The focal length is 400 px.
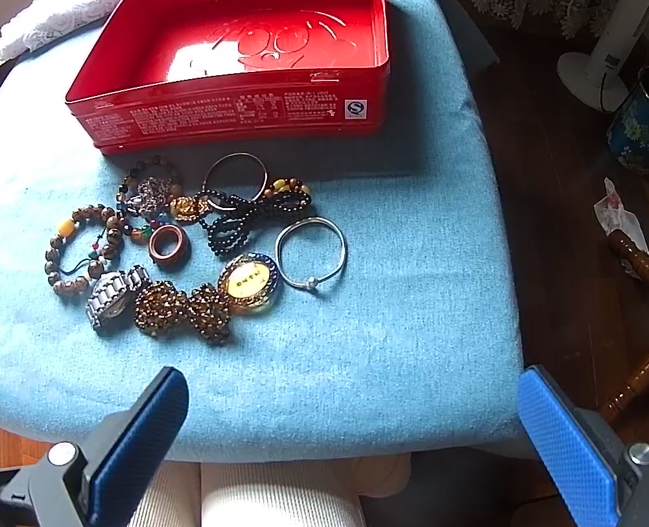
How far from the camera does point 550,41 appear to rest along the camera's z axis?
993 millimetres

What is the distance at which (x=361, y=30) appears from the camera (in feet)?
1.104

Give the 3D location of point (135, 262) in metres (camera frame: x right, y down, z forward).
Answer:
(-0.134, -0.001, 0.261)

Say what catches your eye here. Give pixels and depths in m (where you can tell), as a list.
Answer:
- empty red tin (378, 24)
- yellow pendant (249, 284): 0.242 m
- blue-covered table (404, 303): 0.237 m
- fan stand (605, 70): 0.850 m
- metal watch (116, 298): 0.239 m
- brown beaded bracelet (83, 251)

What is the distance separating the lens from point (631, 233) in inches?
29.38

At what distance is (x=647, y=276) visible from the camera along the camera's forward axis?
25.43 inches

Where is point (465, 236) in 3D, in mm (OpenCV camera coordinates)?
(92, -18, 250)

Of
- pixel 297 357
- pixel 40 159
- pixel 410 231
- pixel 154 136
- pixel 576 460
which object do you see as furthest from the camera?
pixel 40 159

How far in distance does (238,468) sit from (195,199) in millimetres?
188

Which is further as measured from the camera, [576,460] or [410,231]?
[410,231]

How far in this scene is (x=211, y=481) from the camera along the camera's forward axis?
0.257 metres

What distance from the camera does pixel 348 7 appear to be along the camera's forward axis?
0.352 metres

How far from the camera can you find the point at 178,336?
0.238 metres

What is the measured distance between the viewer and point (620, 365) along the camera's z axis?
67.3cm

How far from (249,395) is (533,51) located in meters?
1.311

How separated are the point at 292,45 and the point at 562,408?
0.362 m

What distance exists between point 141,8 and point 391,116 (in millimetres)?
299

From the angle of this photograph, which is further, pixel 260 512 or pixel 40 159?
pixel 40 159
